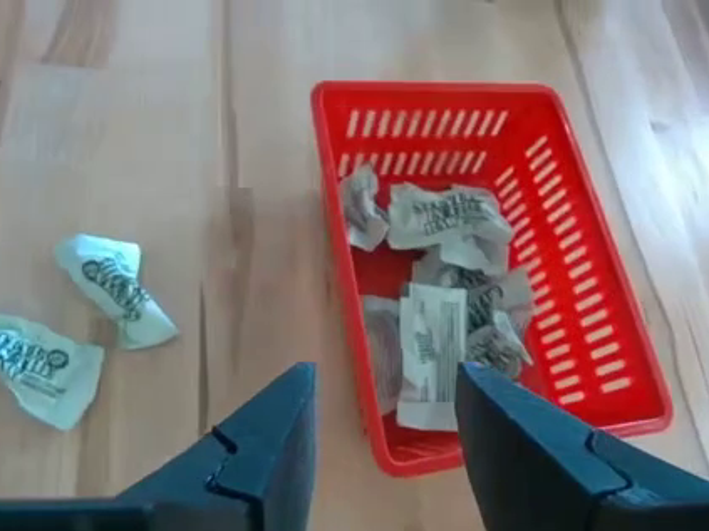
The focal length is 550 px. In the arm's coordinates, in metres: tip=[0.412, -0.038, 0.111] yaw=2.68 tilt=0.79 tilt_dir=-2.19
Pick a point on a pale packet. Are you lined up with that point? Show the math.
Pale packet: pixel (99, 260)
Where the gripper would land if lowered vertically: (326, 465)
Offset right in the picture ≈ -0.094 m
Offset up in the picture ≈ 0.073 m
Picture right, in the arm's axes = (cos(yaw), sin(yaw)) = (cos(2.68), sin(2.68)) = (-0.895, 0.445)
Picture up, in the arm's axes = (-sin(yaw), cos(yaw)) = (-0.445, -0.895)
Move = offset right * picture right + offset up * picture up = -0.094 * (-0.895, 0.445) + 0.073 * (-0.445, -0.895) = (0.052, -0.107) m
New position = tip + move = (0.412, -0.038) + (0.052, -0.107) = (0.464, -0.145) m
Distance to move = sqrt(0.052^2 + (-0.107)^2) = 0.119 m
Lined up (within 0.02 m)? 0.119 >= 0.02, so no
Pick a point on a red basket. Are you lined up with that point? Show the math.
Red basket: pixel (478, 134)
Where the gripper would land if lowered vertically: (326, 465)
Offset right in the picture ≈ 0.064 m
Offset up in the picture ≈ 0.146 m
Picture right, in the arm's axes = (cos(yaw), sin(yaw)) = (cos(2.68), sin(2.68)) = (-0.895, 0.445)
Picture up, in the arm's axes = (-sin(yaw), cos(yaw)) = (-0.445, -0.895)
Move = offset right * picture right + offset up * picture up = 0.064 * (-0.895, 0.445) + 0.146 * (-0.445, -0.895) = (-0.122, -0.102) m
New position = tip + move = (0.412, -0.038) + (-0.122, -0.102) = (0.290, -0.140) m
Distance to move = sqrt((-0.122)^2 + (-0.102)^2) = 0.159 m
Lined up (within 0.02 m)? 0.159 >= 0.02, so no
